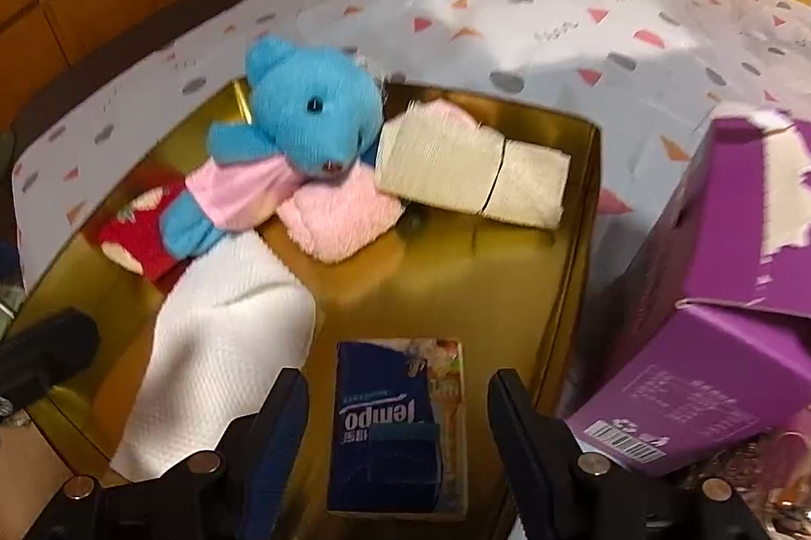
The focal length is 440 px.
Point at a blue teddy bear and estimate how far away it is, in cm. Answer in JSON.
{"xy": [318, 108], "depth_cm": 20.2}
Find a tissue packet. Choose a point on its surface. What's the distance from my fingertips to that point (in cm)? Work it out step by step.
Where the fingertips would meet: pixel (400, 381), depth ≈ 12.9 cm
Tissue packet: pixel (397, 427), depth ≈ 15.9 cm
Forward = object depth − fingertip depth = 15.9 − 12.9 = 3.0 cm
Right of the fingertips ≈ -0.1 cm
Down from the fingertips ≈ 2.7 cm
Total distance = √(forward² + right² + down²) = √(3.0² + (-0.1)² + 2.7²) = 4.0 cm
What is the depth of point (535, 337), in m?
0.208
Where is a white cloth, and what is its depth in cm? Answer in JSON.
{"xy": [238, 317], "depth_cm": 21.1}
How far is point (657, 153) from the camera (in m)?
0.286
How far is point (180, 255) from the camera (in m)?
0.239
